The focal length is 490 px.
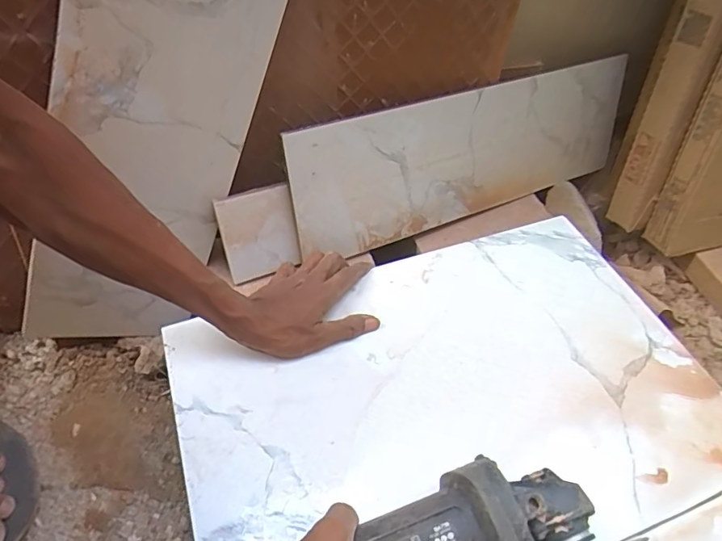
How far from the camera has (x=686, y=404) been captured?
460 mm

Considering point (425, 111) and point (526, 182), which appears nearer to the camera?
point (425, 111)

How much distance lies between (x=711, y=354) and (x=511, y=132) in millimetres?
368

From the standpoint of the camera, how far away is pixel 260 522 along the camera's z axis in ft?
1.283

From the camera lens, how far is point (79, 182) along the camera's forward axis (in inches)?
13.66

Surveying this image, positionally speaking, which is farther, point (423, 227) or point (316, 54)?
point (423, 227)

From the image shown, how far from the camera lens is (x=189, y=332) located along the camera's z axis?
0.497 m

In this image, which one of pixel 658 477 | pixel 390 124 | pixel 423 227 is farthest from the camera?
pixel 423 227

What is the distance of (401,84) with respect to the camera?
20.53 inches

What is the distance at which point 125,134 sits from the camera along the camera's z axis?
1.395 feet

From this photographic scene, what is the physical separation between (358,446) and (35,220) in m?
0.306

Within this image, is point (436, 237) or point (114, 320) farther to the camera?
point (436, 237)

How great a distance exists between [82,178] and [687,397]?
549 millimetres

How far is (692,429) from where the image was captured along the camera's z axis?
444 millimetres

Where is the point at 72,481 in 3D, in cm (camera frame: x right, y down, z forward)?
(-26.2, 19.2, 44.8)

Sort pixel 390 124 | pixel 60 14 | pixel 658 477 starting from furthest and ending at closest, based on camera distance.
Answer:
1. pixel 390 124
2. pixel 658 477
3. pixel 60 14

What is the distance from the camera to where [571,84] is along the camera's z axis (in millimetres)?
612

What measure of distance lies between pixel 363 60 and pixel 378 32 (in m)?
0.030

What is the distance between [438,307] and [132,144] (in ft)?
1.093

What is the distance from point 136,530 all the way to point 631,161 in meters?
0.681

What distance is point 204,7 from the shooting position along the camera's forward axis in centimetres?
39.1

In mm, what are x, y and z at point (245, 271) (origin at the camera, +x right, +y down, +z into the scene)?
(-125, 1, 535)

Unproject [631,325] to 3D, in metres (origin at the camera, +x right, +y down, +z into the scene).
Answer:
(0.281, 0.057, 0.511)
